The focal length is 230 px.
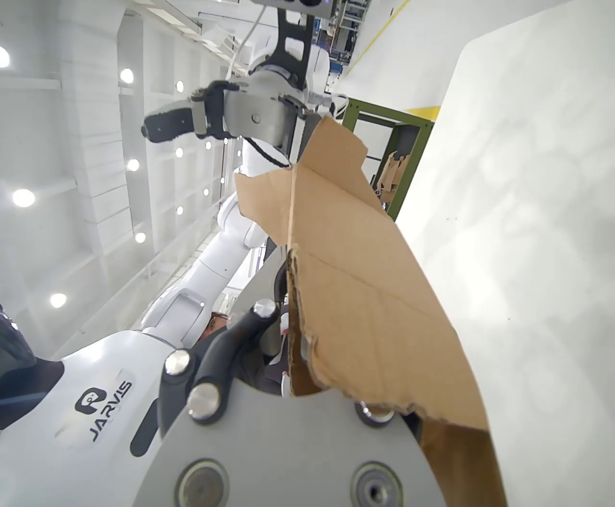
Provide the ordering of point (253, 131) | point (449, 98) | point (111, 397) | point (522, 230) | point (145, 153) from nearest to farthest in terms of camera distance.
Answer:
point (253, 131) < point (111, 397) < point (522, 230) < point (449, 98) < point (145, 153)

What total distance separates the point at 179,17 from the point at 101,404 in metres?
6.768

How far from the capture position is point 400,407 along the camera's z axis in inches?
2.14

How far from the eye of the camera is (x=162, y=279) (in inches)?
233.57

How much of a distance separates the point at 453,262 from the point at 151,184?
6285 millimetres

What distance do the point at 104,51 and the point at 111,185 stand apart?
234.0cm

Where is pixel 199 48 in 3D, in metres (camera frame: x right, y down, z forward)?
(-2.698, -5.078, 5.765)

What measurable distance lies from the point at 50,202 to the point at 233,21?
539.6cm

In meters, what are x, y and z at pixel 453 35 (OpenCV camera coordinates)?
(1.055, -1.408, 1.434)

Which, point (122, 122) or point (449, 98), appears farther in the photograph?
point (122, 122)

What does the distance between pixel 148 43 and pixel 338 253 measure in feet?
21.673

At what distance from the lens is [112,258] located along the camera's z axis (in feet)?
14.978

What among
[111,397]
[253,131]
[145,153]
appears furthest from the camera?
[145,153]

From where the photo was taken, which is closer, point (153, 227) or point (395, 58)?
point (395, 58)

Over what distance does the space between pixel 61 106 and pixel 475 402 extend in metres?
5.550

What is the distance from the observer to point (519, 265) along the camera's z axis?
0.944 ft

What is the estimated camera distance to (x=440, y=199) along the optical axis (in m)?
0.472

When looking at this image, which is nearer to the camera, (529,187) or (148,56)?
(529,187)

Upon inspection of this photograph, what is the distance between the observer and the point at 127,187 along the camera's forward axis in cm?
463.2

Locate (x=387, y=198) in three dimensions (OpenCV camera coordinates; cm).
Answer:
(39.9, -19.8, 105.1)

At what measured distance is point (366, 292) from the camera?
7.7cm

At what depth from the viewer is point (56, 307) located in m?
3.564

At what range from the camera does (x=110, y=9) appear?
3.441m
